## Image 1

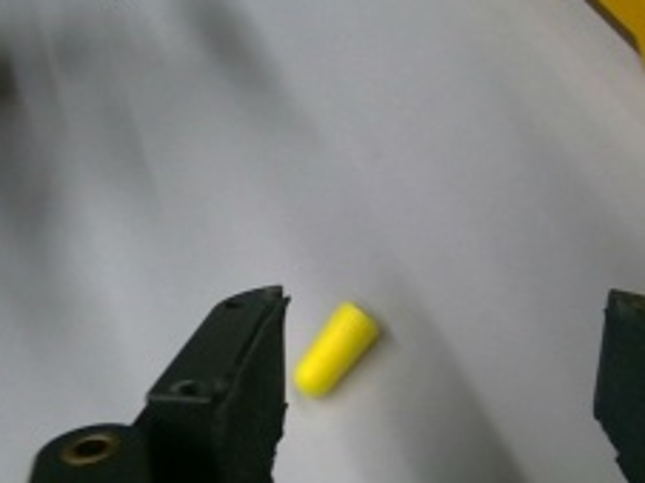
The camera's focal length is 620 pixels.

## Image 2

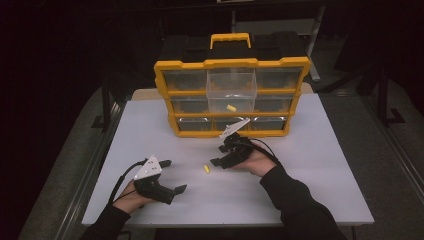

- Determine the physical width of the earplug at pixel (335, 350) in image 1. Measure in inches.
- 0.5in
